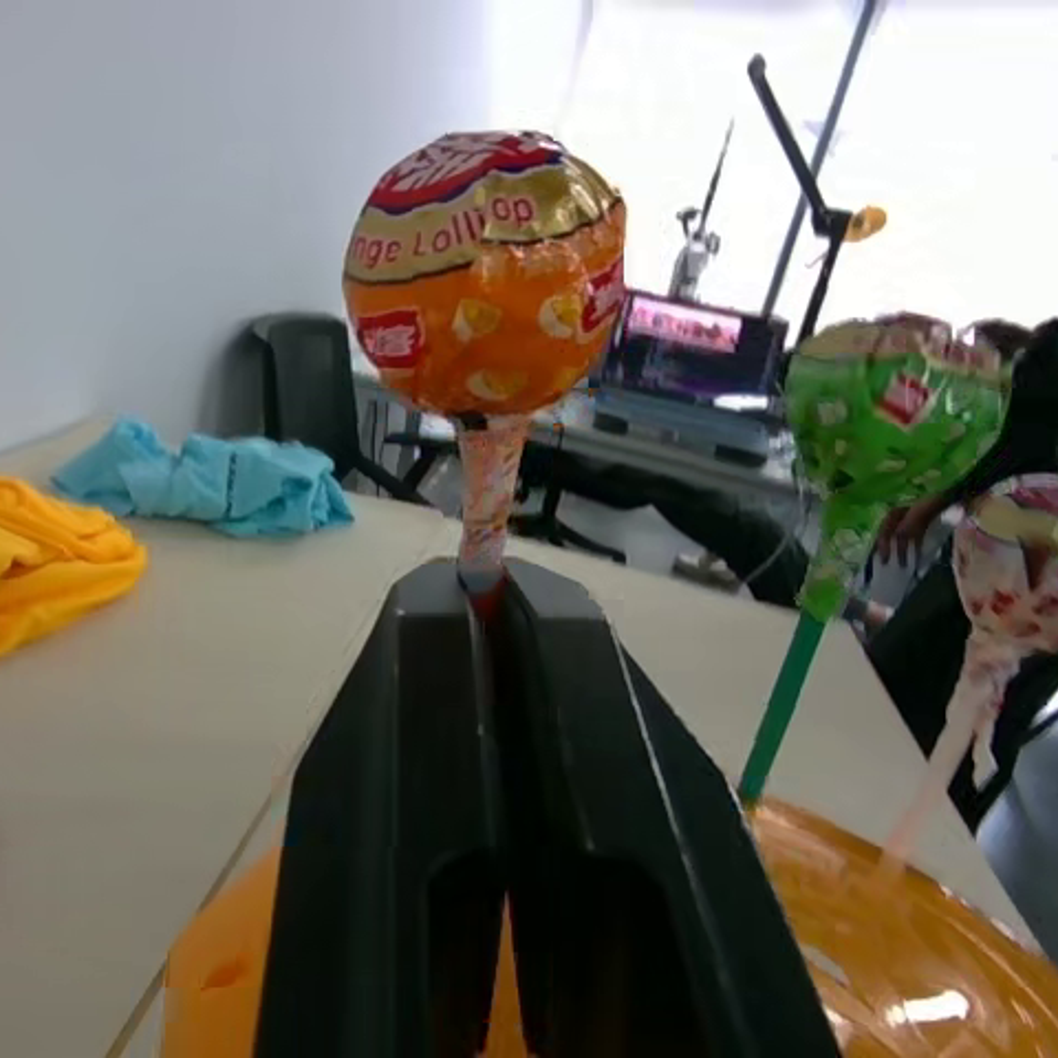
The orange lollipop measures 3.1 centimeters across.
